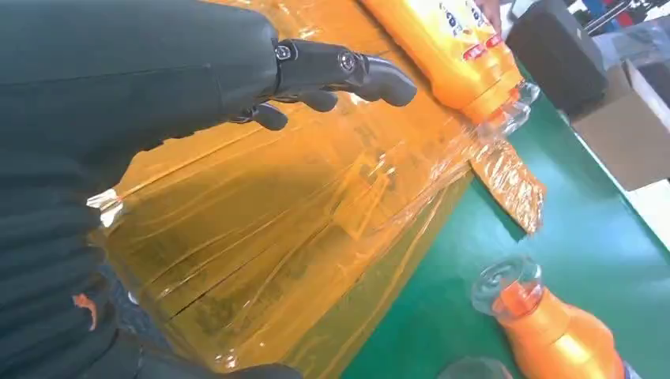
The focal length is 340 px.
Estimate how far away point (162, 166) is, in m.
0.198
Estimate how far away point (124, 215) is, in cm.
17.7
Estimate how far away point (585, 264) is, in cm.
47.1
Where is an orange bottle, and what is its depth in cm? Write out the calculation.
Position in the image: (424, 24)
Edge pixels: (418, 65), (466, 26)
Apparent size = √((466 - 418)² + (65 - 26)²) = 62 px
Physical size ≈ 6.6 cm
Distance = focal length · physical size / apparent size = 340 · 6.6 / 62 = 36.2 cm
